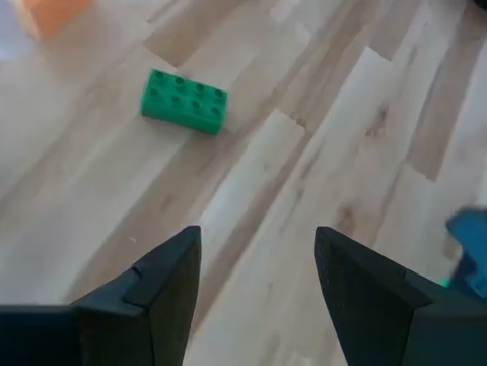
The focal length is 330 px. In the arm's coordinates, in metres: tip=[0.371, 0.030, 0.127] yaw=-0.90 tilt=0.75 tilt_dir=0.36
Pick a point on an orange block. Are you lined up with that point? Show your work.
Orange block: at (45, 14)
Where the gripper would land if lowered vertically: (194, 278)
Error right in the image ≈ -0.126 m
Error up in the image ≈ 0.183 m
Image right, in the arm's axes = (cos(yaw), sin(yaw)) = (cos(-0.90), sin(-0.90)) = (0.622, -0.783)
Image up, in the arm's axes = (-sin(yaw), cos(yaw)) = (0.783, 0.622)
Move = error right × image right + error up × image up = -0.126 × (0.622, -0.783) + 0.183 × (0.783, 0.622) = (0.065, 0.212) m
Goal = tip + move = (0.371, 0.030) + (0.065, 0.212) = (0.436, 0.242) m
Length of the move = √(0.065² + 0.212²) = 0.222 m
Lined up (within 0.02 m)? 0.222 ≥ 0.02, so no
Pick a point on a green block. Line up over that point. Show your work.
Green block: at (183, 102)
Where the gripper would land if lowered vertically: (194, 278)
Error right in the image ≈ -0.018 m
Error up in the image ≈ 0.130 m
Image right, in the arm's axes = (cos(yaw), sin(yaw)) = (cos(-0.90), sin(-0.90)) = (0.622, -0.783)
Image up, in the arm's axes = (-sin(yaw), cos(yaw)) = (0.783, 0.622)
Move = error right × image right + error up × image up = -0.018 × (0.622, -0.783) + 0.130 × (0.783, 0.622) = (0.091, 0.095) m
Goal = tip + move = (0.371, 0.030) + (0.091, 0.095) = (0.462, 0.125) m
Length of the move = √(0.091² + 0.095²) = 0.132 m
Lined up before the move (within 0.02 m)? 0.132 ≥ 0.02, so no
